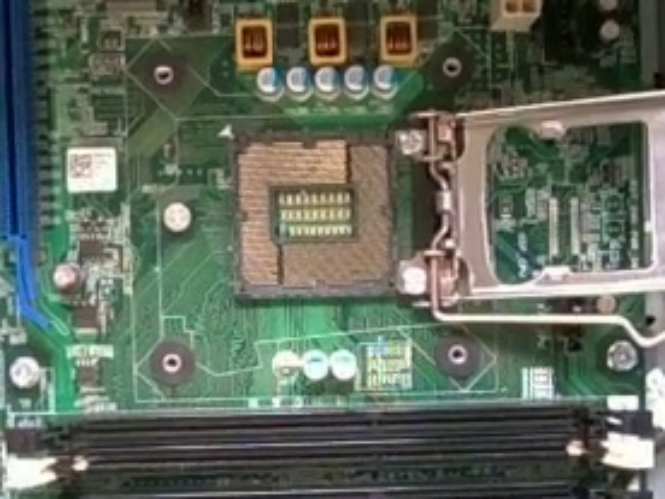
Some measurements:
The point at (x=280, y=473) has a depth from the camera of 24 centimetres.
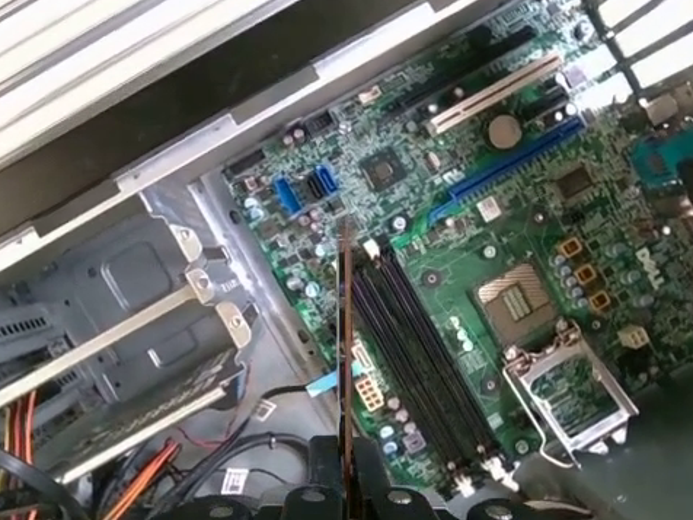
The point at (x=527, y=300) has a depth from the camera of 36 centimetres.
